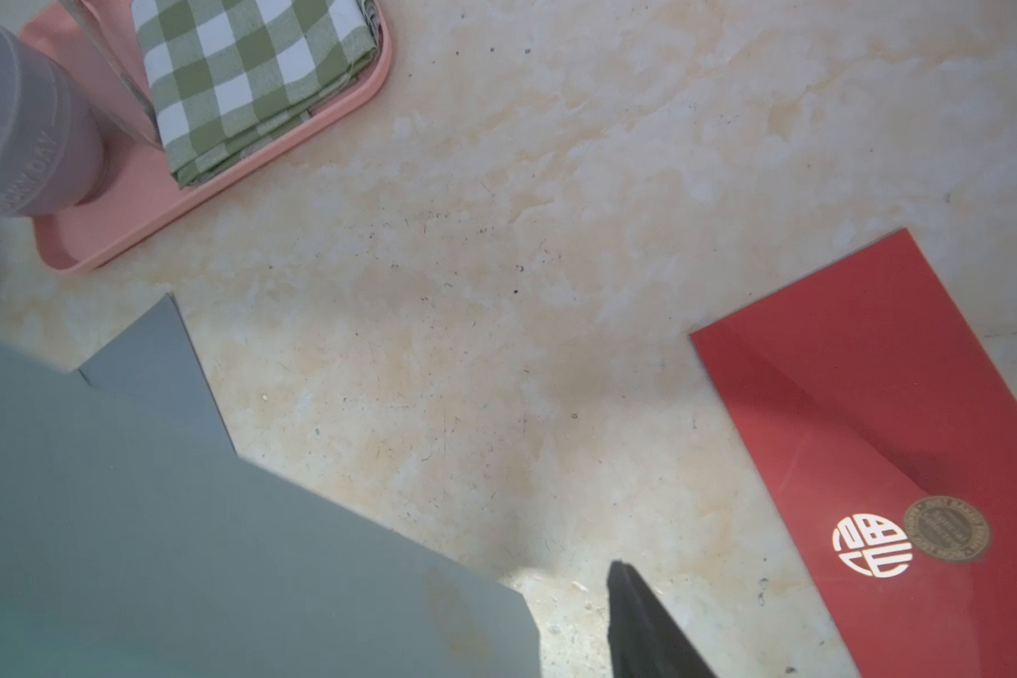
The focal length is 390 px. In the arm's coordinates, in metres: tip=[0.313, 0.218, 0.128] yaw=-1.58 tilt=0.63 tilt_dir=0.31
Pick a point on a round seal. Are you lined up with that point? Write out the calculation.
Round seal: at (947, 530)
Spot straight below the gripper: (565, 485)
Error right in the picture ≈ 0.169 m
Error up in the picture ≈ -0.010 m
Picture right, in the arm's axes = (cos(yaw), sin(yaw)) = (cos(-1.58), sin(-1.58)) = (-0.009, -1.000)
Picture up, in the arm's axes = (-sin(yaw), cos(yaw)) = (1.000, -0.009)
Move = error right × picture right + error up × picture up = 0.169 × (-0.009, -1.000) + (-0.010) × (1.000, -0.009) = (-0.012, -0.169) m
Target = tip + move = (0.313, 0.218) + (-0.012, -0.169) = (0.301, 0.049) m
Distance to move = √((-0.012)² + (-0.169)²) = 0.169 m
Lined up (within 0.02 m)? 0.169 ≥ 0.02, so no
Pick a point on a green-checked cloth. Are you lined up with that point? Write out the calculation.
Green-checked cloth: at (248, 55)
Spot straight below the gripper: (565, 485)
Error right in the picture ≈ -0.207 m
Error up in the picture ≈ 0.256 m
Picture right, in the arm's axes = (cos(yaw), sin(yaw)) = (cos(-1.58), sin(-1.58)) = (-0.009, -1.000)
Picture up, in the arm's axes = (-sin(yaw), cos(yaw)) = (1.000, -0.009)
Move = error right × picture right + error up × picture up = -0.207 × (-0.009, -1.000) + 0.256 × (1.000, -0.009) = (0.258, 0.205) m
Target = tip + move = (0.313, 0.218) + (0.258, 0.205) = (0.571, 0.423) m
Distance to move = √(0.258² + 0.205²) = 0.330 m
Lined up (within 0.02 m)? 0.330 ≥ 0.02, so no
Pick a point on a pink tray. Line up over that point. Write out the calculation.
Pink tray: at (140, 201)
Spot straight below the gripper: (565, 485)
Error right in the picture ≈ -0.301 m
Error up in the picture ≈ 0.173 m
Picture right, in the arm's axes = (cos(yaw), sin(yaw)) = (cos(-1.58), sin(-1.58)) = (-0.009, -1.000)
Picture up, in the arm's axes = (-sin(yaw), cos(yaw)) = (1.000, -0.009)
Move = error right × picture right + error up × picture up = -0.301 × (-0.009, -1.000) + 0.173 × (1.000, -0.009) = (0.176, 0.299) m
Target = tip + move = (0.313, 0.218) + (0.176, 0.299) = (0.489, 0.517) m
Distance to move = √(0.176² + 0.299²) = 0.347 m
Lined up already (within 0.02 m)? 0.347 ≥ 0.02, so no
